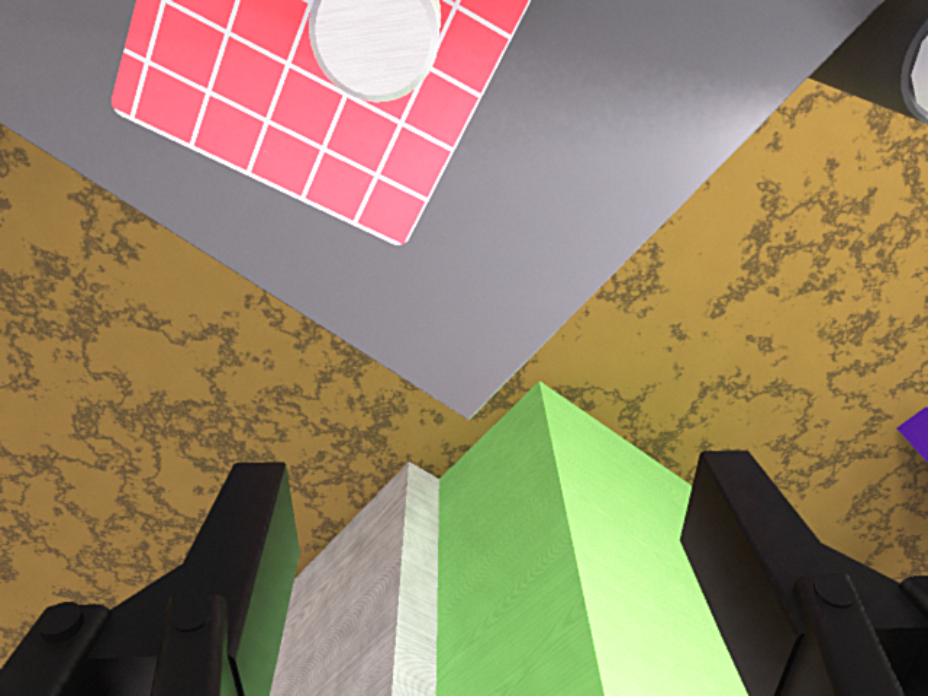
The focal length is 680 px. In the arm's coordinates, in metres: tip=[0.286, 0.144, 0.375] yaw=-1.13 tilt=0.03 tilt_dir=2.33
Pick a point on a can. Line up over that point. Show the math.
Can: pixel (374, 44)
Going straight down, the gripper lands at: (458, 76)
Error right in the picture ≈ -0.044 m
Error up in the picture ≈ 0.035 m
Picture right, in the arm's axes = (cos(yaw), sin(yaw)) = (cos(-1.13), sin(-1.13)) = (0.427, -0.904)
Picture up, in the arm's axes = (-sin(yaw), cos(yaw)) = (0.904, 0.427)
Move = error right × picture right + error up × picture up = -0.044 × (0.427, -0.904) + 0.035 × (0.904, 0.427) = (0.013, 0.055) m
New position = tip + move = (0.286, 0.144) + (0.013, 0.055) = (0.299, 0.199) m
Length of the move = √(0.013² + 0.055²) = 0.057 m
Lined up before moving (within 0.02 m)? 0.057 ≥ 0.02, so no
